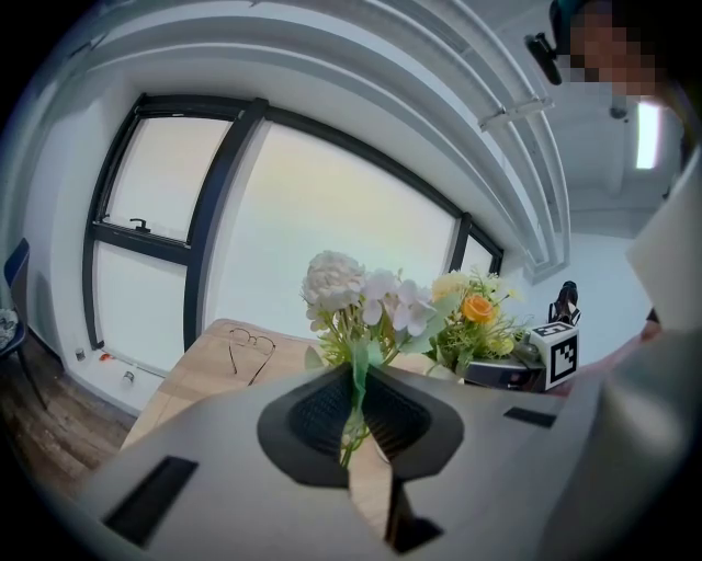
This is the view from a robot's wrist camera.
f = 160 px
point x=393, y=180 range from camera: 97.3 cm
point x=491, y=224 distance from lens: 112.8 cm
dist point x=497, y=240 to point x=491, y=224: 37.9 cm
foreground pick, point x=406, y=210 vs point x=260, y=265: point x=260, y=265
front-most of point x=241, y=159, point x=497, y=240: point x=241, y=159
